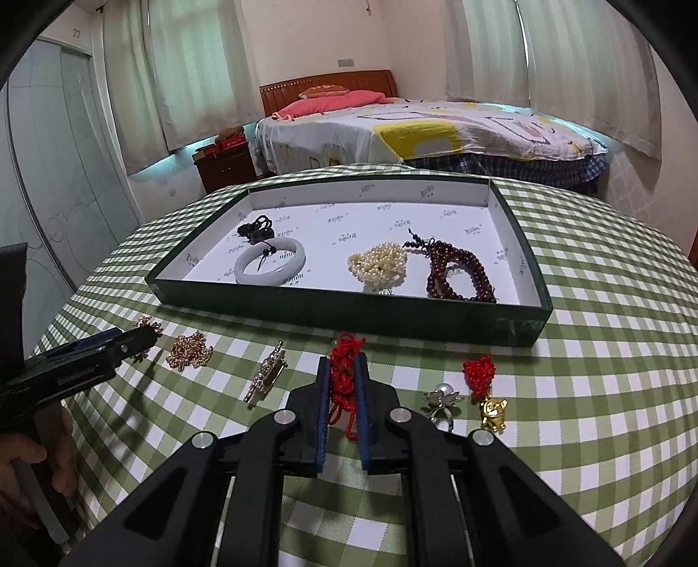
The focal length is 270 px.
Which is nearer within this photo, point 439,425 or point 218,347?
point 439,425

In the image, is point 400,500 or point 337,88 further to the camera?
point 337,88

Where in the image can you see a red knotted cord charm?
(345, 375)

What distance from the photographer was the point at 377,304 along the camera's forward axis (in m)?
0.145

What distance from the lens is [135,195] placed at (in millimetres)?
1852

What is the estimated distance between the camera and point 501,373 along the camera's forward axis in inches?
5.08

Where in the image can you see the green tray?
(340,312)

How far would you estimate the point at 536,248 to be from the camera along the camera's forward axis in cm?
20.4

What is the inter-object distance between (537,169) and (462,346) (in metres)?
0.888

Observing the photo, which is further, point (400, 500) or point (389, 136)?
point (389, 136)

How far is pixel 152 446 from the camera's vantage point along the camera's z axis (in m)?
0.122

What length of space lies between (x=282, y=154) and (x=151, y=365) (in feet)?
4.462

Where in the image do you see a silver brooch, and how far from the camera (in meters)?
[266, 377], 0.150 meters

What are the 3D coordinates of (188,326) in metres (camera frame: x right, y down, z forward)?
(-0.132, 0.023, 0.205)

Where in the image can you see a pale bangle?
(271, 266)

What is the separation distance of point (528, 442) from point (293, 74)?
2.792 metres

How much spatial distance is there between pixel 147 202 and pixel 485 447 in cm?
285.1

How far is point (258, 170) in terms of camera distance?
2191mm

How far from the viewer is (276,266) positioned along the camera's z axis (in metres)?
0.243

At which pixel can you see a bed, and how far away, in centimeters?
(436, 127), 47.9 centimeters

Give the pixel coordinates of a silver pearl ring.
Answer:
[441, 401]

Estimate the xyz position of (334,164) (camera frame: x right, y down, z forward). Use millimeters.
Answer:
(-17, -376, 679)

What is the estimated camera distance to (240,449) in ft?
0.219
